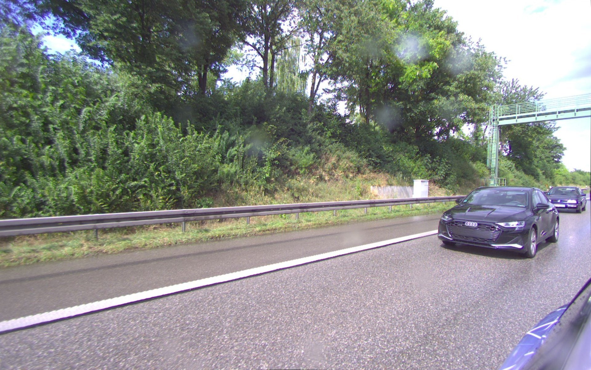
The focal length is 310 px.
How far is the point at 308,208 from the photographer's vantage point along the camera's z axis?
10498 millimetres

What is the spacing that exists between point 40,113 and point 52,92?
2.08m

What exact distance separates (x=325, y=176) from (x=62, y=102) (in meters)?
12.3

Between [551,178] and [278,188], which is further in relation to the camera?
[551,178]

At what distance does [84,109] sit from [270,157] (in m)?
7.10

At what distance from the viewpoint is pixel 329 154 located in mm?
19903

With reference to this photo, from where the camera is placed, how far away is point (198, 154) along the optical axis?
12.4 m

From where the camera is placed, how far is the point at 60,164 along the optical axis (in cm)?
888

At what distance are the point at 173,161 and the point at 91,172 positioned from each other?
95.8 inches

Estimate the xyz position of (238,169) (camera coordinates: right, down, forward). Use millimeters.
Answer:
(-2216, -495, 12743)

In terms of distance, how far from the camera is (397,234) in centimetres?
875

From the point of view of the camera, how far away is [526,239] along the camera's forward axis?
600 centimetres

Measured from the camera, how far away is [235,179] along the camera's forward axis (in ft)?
42.8

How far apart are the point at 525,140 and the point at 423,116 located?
39.5 metres

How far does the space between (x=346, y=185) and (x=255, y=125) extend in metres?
6.49

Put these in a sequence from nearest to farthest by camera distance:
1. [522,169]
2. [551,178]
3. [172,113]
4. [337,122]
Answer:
1. [172,113]
2. [337,122]
3. [522,169]
4. [551,178]

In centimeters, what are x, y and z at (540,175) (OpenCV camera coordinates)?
(4317, -100, 5311)

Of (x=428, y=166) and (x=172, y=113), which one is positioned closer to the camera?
(x=172, y=113)

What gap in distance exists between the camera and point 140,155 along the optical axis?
9962 mm

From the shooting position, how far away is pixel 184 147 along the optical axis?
10.4 metres

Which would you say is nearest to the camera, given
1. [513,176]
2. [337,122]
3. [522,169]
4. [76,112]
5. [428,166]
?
[76,112]

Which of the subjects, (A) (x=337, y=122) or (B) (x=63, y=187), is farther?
(A) (x=337, y=122)

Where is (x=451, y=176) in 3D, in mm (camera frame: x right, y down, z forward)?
(13233, -363, 25369)
